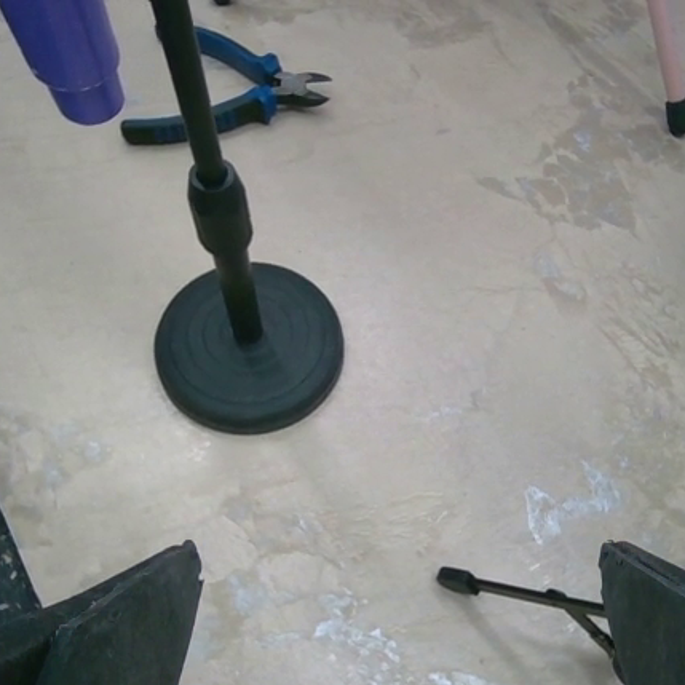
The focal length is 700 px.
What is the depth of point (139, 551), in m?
0.36
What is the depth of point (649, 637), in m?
0.12
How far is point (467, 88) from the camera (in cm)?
55.0
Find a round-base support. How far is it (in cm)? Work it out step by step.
Location: (245, 390)
Edge pixels: (155, 348), (342, 348)
Span in the image = 342 - 155 = 187 px
Real span ≈ 10.8 cm
Depth = focal length * real span / span in the image = 700 * 10.8 / 187 = 40.4 cm
